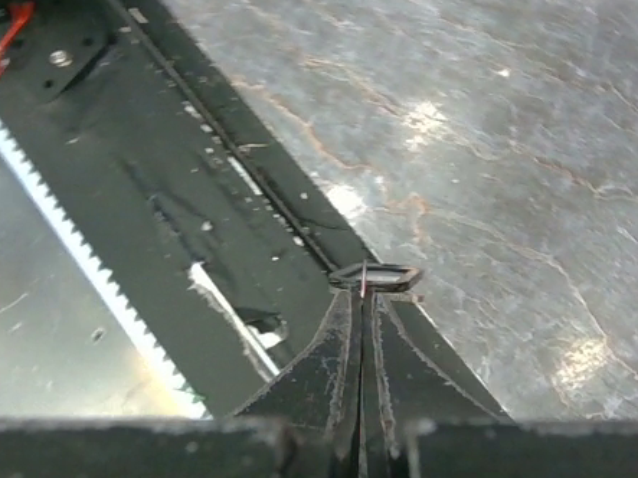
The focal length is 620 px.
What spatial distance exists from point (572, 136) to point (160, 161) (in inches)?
10.00

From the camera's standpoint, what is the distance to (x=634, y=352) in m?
0.31

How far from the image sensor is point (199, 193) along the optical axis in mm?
401

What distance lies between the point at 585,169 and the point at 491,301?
88 millimetres

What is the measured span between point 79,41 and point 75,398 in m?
0.24

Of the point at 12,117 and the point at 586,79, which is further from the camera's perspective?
the point at 12,117

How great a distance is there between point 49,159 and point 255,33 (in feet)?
0.55

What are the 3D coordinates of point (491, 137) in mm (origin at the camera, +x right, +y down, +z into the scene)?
(98, -57, 343)

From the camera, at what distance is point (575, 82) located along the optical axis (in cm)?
32.8

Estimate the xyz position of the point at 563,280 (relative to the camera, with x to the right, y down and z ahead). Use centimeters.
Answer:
(13.3, 2.2, 32.7)

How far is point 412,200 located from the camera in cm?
35.7

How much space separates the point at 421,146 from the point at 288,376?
0.913 feet

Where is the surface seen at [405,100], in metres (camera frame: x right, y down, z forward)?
(0.051, -0.082, 0.360)

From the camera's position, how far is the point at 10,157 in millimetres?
450

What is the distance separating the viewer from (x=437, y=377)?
92mm

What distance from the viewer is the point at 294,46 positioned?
0.39 metres

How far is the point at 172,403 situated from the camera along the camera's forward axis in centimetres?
40.0

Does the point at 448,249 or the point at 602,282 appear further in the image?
the point at 448,249

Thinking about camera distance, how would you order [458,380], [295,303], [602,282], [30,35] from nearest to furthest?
[602,282], [458,380], [295,303], [30,35]

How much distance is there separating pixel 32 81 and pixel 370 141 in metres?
0.25

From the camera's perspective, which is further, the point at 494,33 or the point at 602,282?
the point at 494,33

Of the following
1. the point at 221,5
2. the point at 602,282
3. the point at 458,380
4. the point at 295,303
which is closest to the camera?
the point at 602,282

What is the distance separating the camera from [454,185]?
349 millimetres
